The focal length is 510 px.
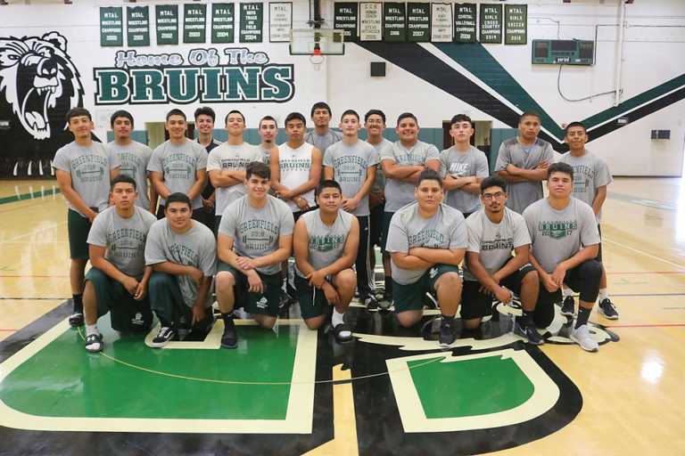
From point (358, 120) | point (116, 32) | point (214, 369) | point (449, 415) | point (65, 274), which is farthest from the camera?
point (116, 32)

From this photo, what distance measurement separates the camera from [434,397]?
2.80 meters

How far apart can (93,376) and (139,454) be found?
100 cm

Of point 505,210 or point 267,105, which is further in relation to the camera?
point 267,105

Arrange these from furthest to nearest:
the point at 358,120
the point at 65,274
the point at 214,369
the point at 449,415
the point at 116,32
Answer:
the point at 116,32 → the point at 65,274 → the point at 358,120 → the point at 214,369 → the point at 449,415

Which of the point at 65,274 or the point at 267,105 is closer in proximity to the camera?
the point at 65,274

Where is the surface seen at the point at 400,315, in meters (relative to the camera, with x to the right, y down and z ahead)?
(0.44, 0.66, 3.85)

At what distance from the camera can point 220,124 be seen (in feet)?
45.0

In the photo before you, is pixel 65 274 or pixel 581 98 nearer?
pixel 65 274

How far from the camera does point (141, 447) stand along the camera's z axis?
2.34 metres

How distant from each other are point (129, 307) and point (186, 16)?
11404 millimetres

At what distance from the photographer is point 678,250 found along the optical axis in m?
6.29

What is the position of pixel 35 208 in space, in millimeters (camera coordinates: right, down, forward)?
(-5900, -368, 9828)

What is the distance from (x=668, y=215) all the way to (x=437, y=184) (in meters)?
7.24

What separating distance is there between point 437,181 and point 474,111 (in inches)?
429

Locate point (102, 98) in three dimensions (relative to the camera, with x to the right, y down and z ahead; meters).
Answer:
(-6.37, -3.44, 13.56)

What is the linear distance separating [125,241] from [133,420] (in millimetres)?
1439

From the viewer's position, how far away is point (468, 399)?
2773 mm

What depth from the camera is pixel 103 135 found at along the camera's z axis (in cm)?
1378

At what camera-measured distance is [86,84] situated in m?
13.6

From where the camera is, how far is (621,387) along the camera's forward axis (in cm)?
289

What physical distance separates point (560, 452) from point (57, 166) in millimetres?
3821

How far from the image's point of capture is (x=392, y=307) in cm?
435
